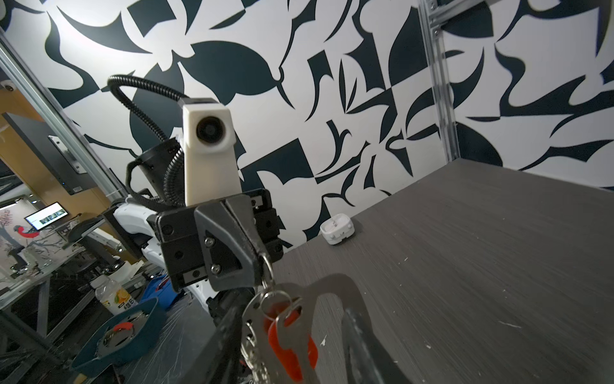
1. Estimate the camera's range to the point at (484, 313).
13.3 inches.
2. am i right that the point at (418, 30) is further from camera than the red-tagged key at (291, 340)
Yes.
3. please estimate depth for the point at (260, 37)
22.8 inches.
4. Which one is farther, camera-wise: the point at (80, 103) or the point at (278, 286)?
The point at (80, 103).
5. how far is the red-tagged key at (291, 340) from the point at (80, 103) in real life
30.7 inches.
